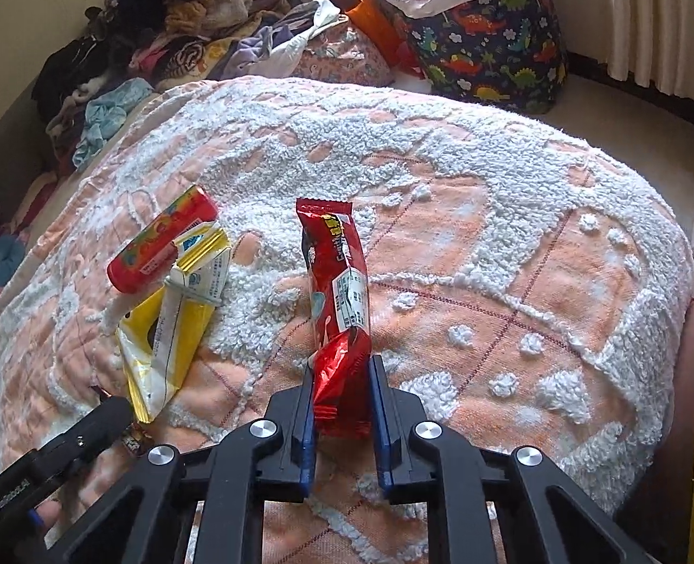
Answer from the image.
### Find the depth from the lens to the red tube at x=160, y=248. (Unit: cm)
The red tube at x=160, y=248 sits about 19.9 cm away.

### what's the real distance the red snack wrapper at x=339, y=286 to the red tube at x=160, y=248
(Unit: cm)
It's about 14.6 cm.

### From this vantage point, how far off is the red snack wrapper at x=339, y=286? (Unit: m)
Looks like 0.124 m.

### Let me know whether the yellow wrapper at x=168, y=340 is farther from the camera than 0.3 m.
No.

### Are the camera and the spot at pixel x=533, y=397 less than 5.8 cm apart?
No.

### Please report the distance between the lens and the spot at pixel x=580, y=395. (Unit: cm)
Estimated at 9.5 cm.

